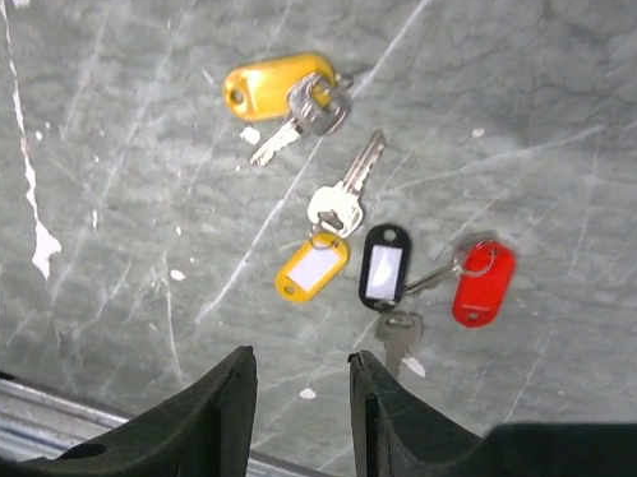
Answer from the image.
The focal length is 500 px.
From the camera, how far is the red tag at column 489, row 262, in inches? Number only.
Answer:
9.2
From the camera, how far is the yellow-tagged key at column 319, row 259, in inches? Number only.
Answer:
9.9
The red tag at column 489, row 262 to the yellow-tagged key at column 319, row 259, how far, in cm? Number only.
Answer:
8.1
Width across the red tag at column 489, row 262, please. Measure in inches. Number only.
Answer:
0.9
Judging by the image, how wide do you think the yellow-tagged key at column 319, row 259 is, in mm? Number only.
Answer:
22
